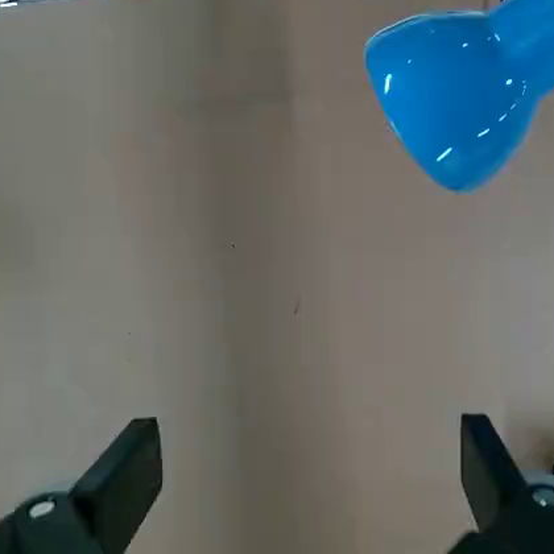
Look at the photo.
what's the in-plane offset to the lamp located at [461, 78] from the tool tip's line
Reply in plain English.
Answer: The offset is 69 mm to the right and 124 mm up.
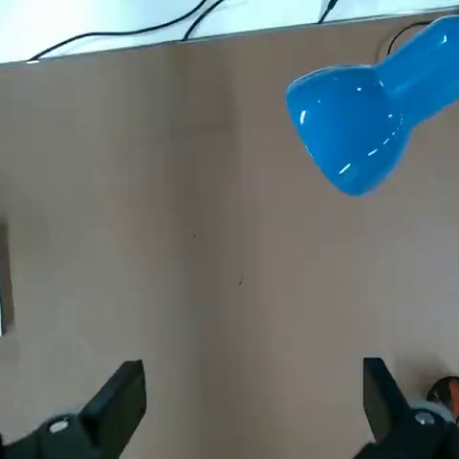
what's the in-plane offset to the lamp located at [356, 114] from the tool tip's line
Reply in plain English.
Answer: The offset is 64 mm to the right and 124 mm up.
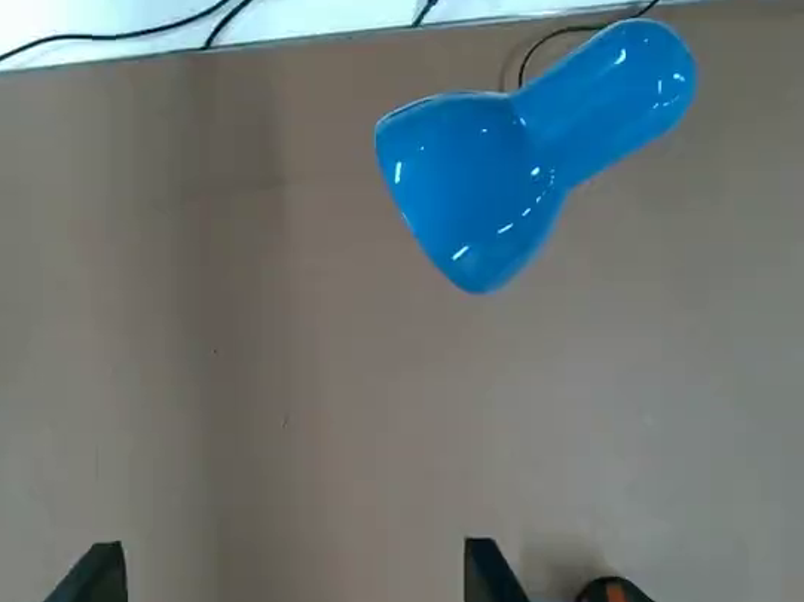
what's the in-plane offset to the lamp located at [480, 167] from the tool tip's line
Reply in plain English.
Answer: The offset is 77 mm to the right and 121 mm up.
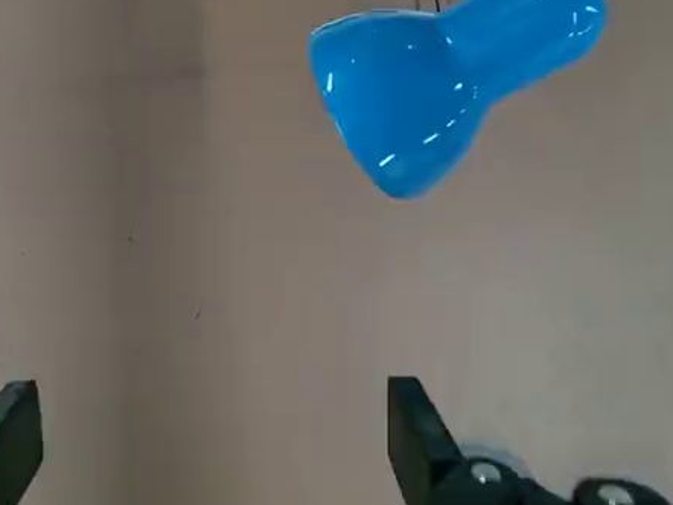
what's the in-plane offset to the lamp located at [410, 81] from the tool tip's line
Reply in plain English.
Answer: The offset is 85 mm to the right and 85 mm up.
